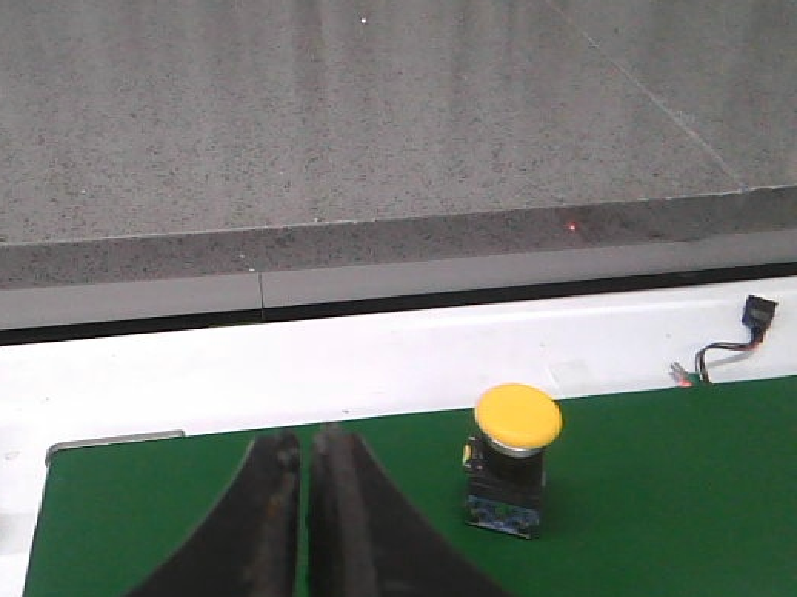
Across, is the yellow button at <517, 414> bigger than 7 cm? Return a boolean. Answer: false
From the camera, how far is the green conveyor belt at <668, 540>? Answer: 37.6 cm
